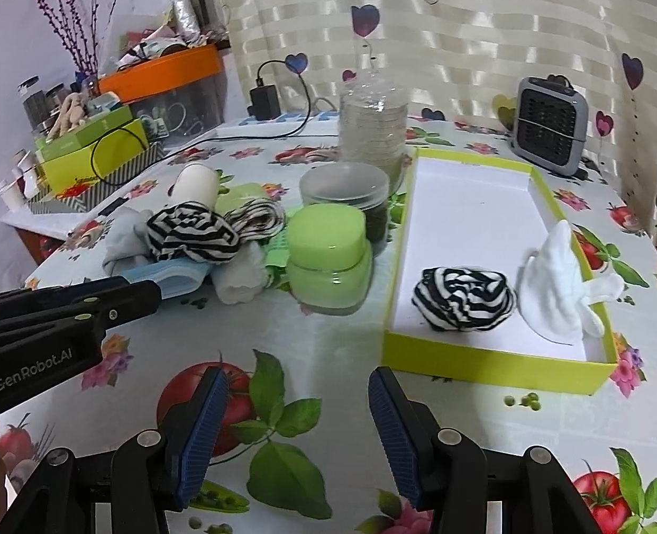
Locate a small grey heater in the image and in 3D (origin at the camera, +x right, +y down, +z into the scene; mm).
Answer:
[549,123], at (325, -213, 359)

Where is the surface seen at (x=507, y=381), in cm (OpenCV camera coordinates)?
(10.7, 6.4, 16.2)

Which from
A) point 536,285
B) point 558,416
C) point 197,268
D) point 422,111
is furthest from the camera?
point 422,111

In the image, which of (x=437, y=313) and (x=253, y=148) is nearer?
(x=437, y=313)

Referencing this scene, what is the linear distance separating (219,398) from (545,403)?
0.598 ft

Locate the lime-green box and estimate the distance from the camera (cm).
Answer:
(487, 361), 15.6 cm

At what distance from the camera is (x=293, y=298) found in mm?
240

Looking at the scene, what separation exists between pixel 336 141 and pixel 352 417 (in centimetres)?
44.2

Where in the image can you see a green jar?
[328, 266]

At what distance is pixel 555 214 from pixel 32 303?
0.412 meters

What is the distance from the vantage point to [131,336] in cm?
22.1

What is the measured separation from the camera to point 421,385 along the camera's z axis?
0.176m

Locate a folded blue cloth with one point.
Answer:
[181, 273]

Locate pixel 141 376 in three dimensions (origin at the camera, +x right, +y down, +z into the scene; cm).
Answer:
(-13.1, 7.6, 19.2)

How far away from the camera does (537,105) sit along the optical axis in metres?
0.361

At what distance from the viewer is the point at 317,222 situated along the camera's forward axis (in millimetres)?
202

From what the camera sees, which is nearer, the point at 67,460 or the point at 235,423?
the point at 67,460

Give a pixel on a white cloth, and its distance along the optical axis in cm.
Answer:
(556,282), 16.6 cm

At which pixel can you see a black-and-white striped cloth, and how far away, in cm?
(191,233), 22.1 cm

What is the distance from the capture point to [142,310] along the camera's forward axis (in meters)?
0.148

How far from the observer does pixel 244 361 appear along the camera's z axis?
0.199 metres

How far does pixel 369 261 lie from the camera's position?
8.44 inches

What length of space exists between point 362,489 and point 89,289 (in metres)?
0.184
